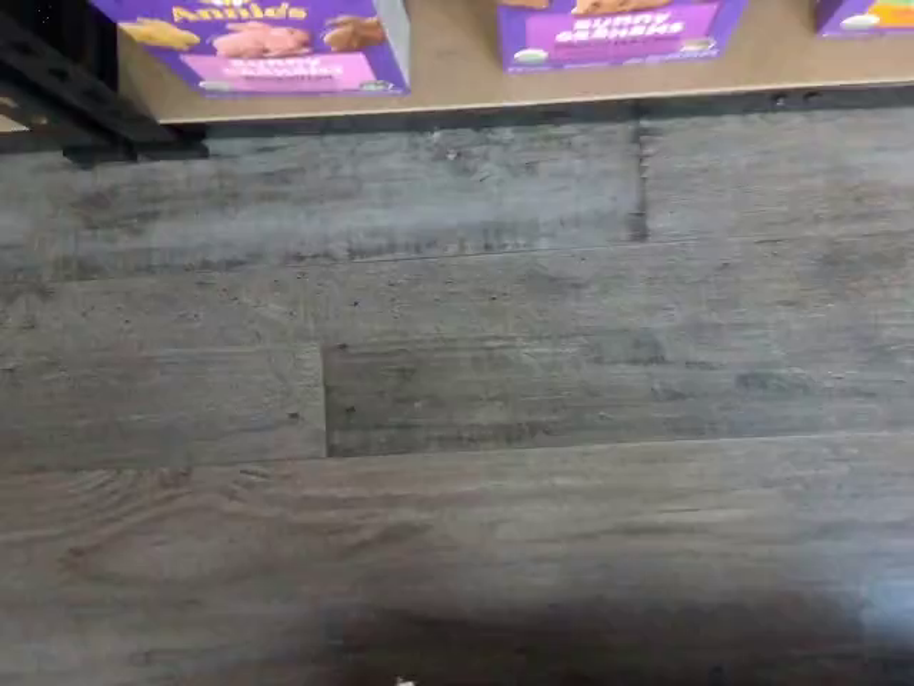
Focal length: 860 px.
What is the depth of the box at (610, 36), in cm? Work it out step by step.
Actual size ≈ 13.7 cm
Endpoints: (501, 36), (730, 36)
Size in the image = 730 − 501 = 229 px
Distance from the camera = focal length × actual size / size in the image = 860 × 13.7 / 229 = 51.4 cm
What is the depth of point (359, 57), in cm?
49.2
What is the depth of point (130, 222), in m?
0.650
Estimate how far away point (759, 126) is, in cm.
61.8
